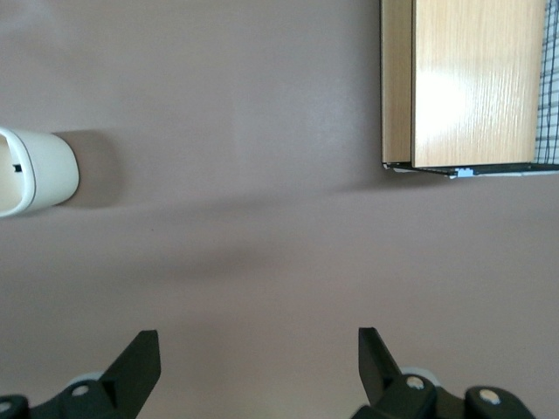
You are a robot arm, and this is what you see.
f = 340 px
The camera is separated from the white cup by 48.7cm.
